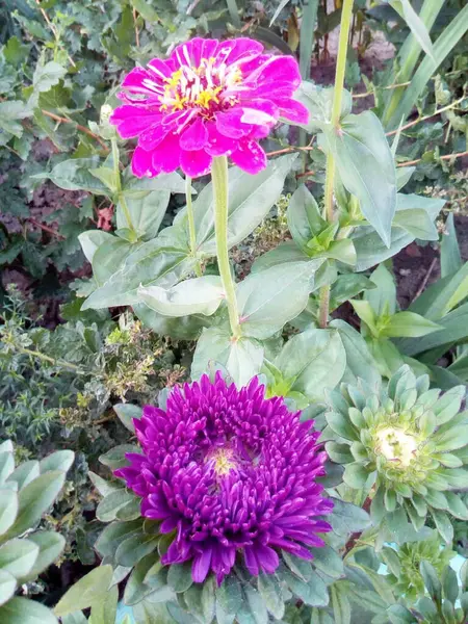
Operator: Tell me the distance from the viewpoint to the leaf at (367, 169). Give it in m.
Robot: 0.487
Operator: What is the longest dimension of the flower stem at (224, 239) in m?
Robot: 0.081
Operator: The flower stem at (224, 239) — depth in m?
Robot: 0.457
